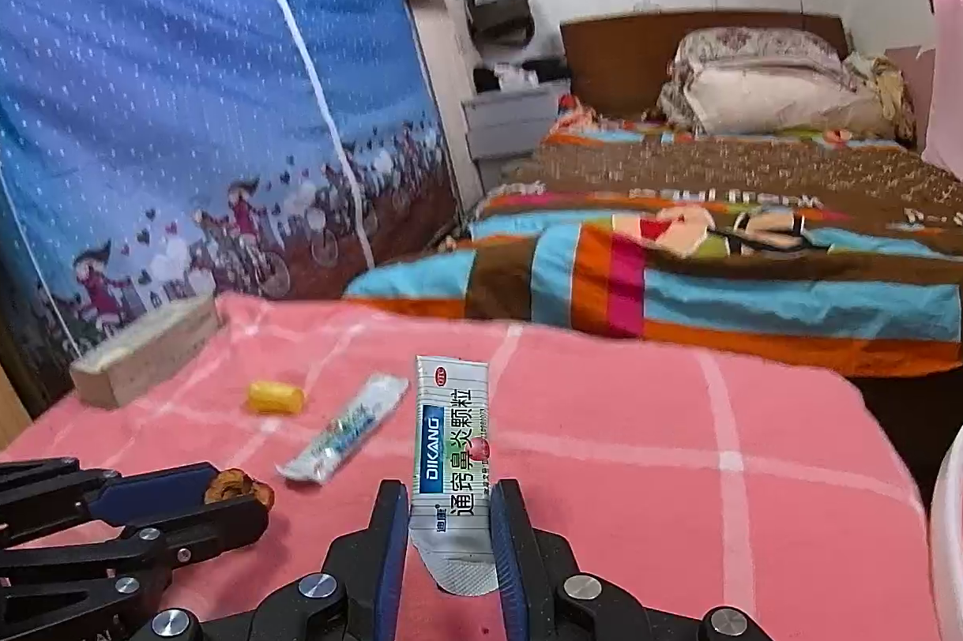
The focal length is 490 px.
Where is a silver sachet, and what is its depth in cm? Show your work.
Location: (453, 464)
Edges: (412, 478), (490, 474)
Apparent span = sqrt((490 - 412)^2 + (478 - 474)^2) = 78 px
Physical span ≈ 2.1 cm
Distance from the camera = focal length * physical span / apparent span = 490 * 2.1 / 78 = 13.2 cm
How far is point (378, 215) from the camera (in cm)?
129.2
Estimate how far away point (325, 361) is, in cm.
28.3
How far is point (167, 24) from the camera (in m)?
0.660
